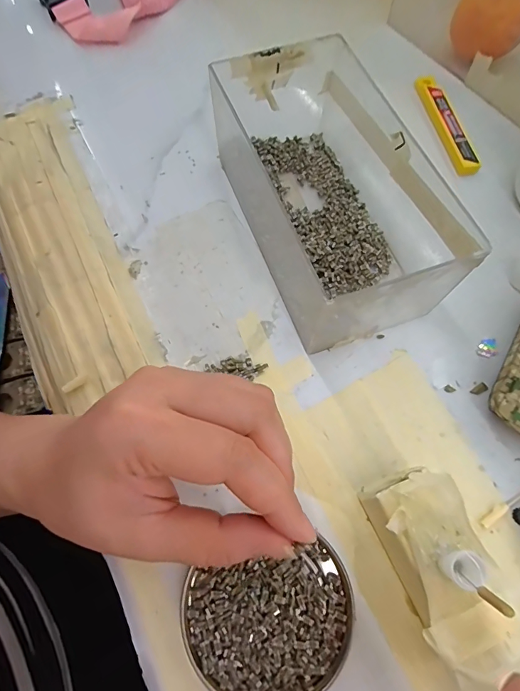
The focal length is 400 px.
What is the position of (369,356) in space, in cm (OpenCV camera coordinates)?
(6.7, 0.7, 25.1)

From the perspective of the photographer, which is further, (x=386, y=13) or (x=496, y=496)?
(x=386, y=13)

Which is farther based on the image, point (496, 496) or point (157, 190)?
point (157, 190)

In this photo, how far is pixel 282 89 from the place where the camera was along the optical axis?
0.275m

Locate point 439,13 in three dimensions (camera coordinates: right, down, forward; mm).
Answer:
(174, -324, 399)

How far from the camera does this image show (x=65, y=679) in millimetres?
252

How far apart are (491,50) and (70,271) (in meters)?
0.361

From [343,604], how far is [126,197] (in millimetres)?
287

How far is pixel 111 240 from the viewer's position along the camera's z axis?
0.916 ft

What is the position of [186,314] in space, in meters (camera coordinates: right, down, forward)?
(-0.047, -0.020, 0.258)

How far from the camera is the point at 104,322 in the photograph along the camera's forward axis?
247mm

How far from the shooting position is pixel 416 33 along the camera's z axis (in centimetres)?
40.9

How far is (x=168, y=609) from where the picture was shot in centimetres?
19.7

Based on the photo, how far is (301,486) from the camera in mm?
221

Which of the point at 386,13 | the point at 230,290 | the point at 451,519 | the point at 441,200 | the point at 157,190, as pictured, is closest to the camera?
the point at 451,519

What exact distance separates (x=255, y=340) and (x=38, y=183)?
0.196 meters

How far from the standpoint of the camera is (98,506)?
0.479 ft

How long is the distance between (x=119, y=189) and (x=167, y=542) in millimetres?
246

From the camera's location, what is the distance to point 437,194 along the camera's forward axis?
220mm

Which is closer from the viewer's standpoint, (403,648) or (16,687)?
(403,648)

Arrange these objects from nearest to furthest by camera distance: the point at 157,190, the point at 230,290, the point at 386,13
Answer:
the point at 230,290 → the point at 157,190 → the point at 386,13

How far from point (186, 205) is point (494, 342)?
227mm
